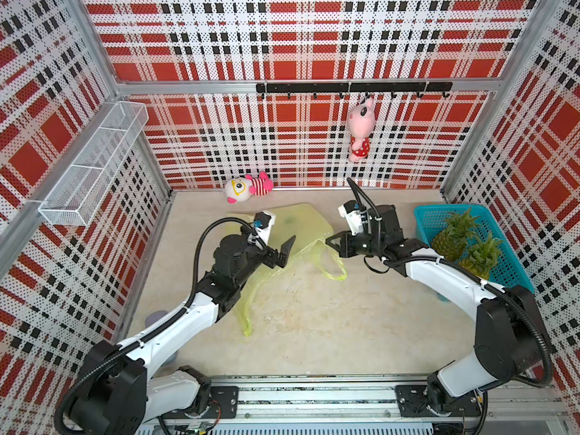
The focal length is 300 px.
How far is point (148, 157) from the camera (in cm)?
109.9
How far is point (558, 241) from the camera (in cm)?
75.4
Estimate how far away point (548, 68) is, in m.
0.778
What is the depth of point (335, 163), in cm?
121.3
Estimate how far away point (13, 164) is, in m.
0.597
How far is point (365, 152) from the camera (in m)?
1.013
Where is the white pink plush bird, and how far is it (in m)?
(237, 189), 1.141 m
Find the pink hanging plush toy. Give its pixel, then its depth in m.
(360, 119), 0.918 m
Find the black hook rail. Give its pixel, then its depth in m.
(314, 88), 0.901 m
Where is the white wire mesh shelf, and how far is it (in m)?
(74, 197), 0.702 m
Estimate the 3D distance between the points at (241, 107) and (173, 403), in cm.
84.9
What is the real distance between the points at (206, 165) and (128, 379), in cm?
90.9
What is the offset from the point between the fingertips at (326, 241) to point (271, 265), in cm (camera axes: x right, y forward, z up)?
-14.9, -12.3, -4.9
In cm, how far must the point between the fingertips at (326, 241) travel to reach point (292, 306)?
23.5
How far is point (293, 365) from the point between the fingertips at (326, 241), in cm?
35.6
